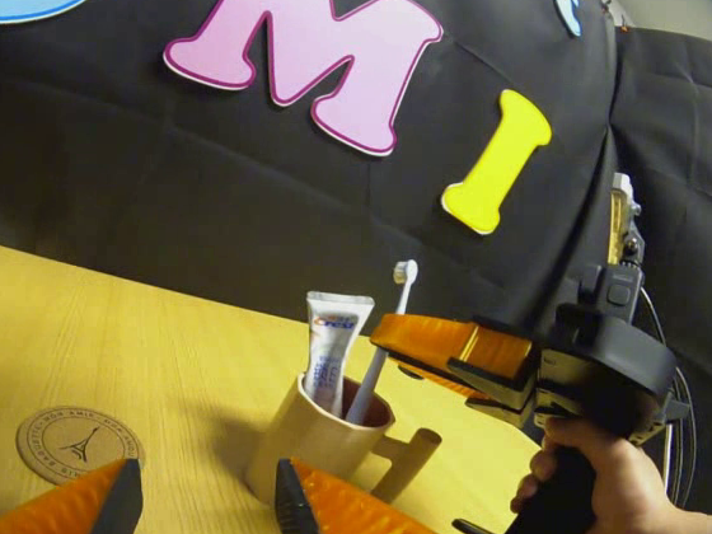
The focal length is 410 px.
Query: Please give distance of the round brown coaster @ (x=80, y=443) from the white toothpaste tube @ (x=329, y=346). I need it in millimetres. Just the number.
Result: 192
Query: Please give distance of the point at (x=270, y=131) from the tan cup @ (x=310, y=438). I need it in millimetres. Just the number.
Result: 450
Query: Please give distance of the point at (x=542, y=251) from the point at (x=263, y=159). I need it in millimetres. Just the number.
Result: 700
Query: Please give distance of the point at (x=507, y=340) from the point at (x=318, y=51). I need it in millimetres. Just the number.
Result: 492
